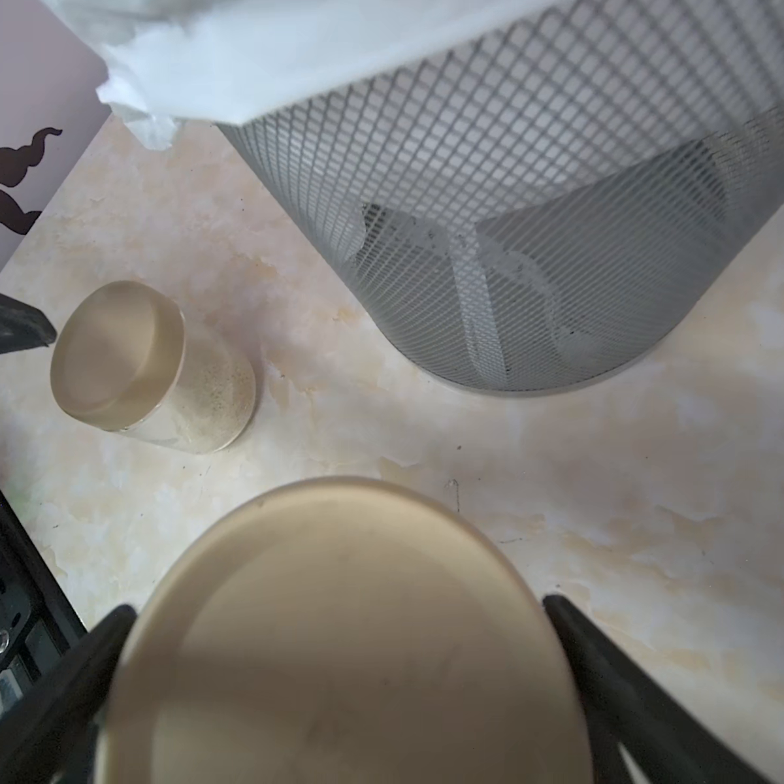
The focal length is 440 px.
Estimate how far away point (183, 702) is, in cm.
8.1
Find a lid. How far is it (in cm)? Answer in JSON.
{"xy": [343, 646], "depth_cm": 8.3}
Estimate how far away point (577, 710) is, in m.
0.077
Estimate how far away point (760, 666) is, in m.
0.196
